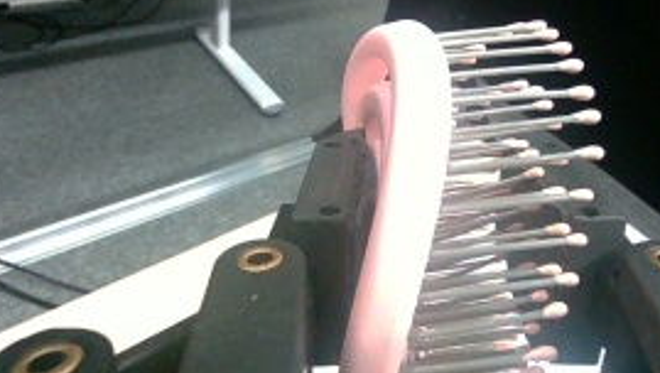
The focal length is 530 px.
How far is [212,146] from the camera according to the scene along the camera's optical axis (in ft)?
4.715

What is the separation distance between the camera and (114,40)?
68.76 inches

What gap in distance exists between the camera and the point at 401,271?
65 millimetres

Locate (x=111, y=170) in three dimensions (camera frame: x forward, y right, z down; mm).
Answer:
(1332, -520, -41)

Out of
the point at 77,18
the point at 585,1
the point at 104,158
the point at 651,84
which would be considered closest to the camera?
the point at 651,84

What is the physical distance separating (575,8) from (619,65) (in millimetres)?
153

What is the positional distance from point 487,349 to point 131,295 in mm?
351

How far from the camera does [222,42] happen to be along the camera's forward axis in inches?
66.84

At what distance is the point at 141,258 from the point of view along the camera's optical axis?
1165mm

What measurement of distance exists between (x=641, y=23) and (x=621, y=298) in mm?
1062

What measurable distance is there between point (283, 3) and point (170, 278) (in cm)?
186.6

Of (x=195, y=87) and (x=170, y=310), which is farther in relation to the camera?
(x=195, y=87)

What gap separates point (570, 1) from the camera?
104.4 cm

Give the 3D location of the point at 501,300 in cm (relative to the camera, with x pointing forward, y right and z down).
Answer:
(8.0, 2.6, 1.7)

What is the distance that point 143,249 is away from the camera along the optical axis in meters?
1.181

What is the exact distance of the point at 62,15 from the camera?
1810 millimetres

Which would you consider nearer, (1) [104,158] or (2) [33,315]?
(2) [33,315]

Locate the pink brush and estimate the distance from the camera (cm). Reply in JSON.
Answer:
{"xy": [406, 231], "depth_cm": 6.5}
